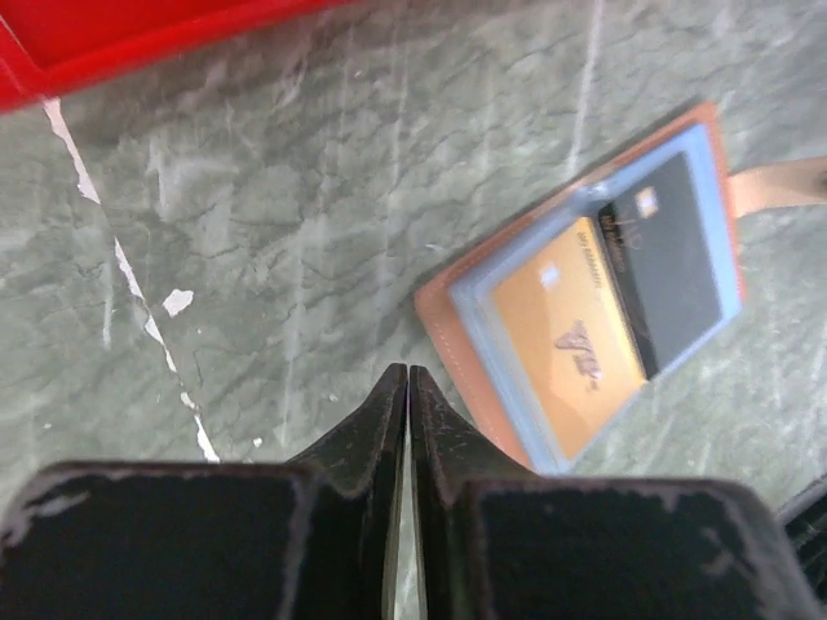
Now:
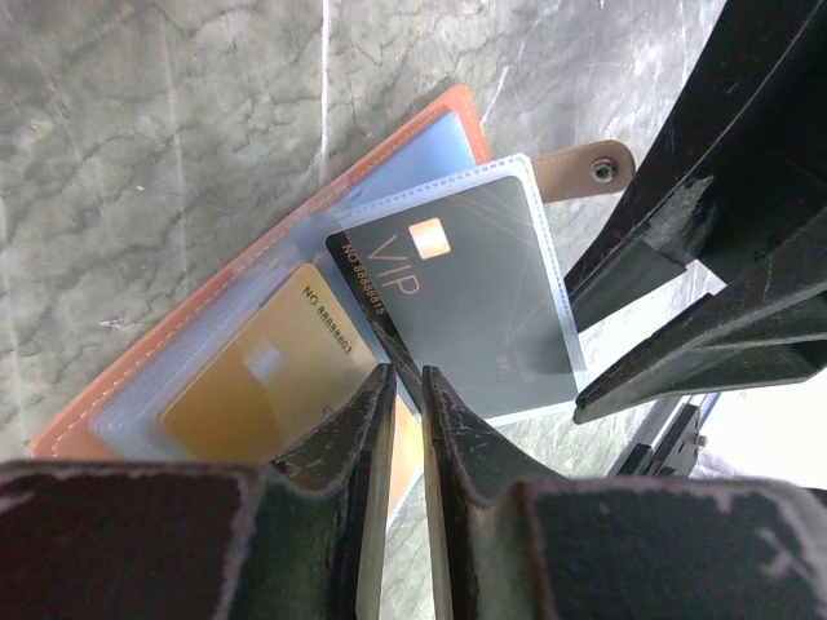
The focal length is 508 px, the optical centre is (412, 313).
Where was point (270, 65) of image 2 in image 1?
[550, 89]
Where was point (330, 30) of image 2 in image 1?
[592, 64]
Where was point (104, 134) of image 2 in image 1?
[450, 129]
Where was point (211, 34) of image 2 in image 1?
[518, 68]
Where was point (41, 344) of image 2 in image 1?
[397, 251]
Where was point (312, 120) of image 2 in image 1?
[570, 128]
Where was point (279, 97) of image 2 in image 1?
[551, 111]
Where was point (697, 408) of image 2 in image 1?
out of view
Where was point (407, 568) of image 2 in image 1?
hidden
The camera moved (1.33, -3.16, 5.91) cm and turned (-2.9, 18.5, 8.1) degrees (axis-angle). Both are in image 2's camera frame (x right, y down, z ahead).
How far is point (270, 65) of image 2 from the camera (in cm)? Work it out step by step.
Same point in image 1: (550, 89)
Lens distortion: small
Corrected for the turn = (550, 89) rotated by (2.9, -18.5, -8.1) degrees = (350, 58)
Shift in x = 350 − 270 = 80 px
Pixels from centre = 350 − 412 = -62 px
Depth = (focal length × move right − pixels from centre × move ahead) / shift = (508 × 1.33 − (-62) × 5.91) / 80 = (675.64 − (-366.42)) / 80 = 1042.06 / 80 = 13.0 cm
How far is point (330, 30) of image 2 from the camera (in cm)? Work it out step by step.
Same point in image 1: (592, 64)
Lens distortion: small
Corrected for the turn = (592, 64) rotated by (2.9, -18.5, -8.1) degrees = (387, 33)
Shift in x = 387 − 330 = 57 px
Pixels from centre = 387 − 412 = -25 px
Depth = (focal length × move right − pixels from centre × move ahead) / shift = (508 × 1.33 − (-25) × 5.91) / 57 = (675.64 − (-147.75)) / 57 = 823.39 / 57 = 14.4 cm
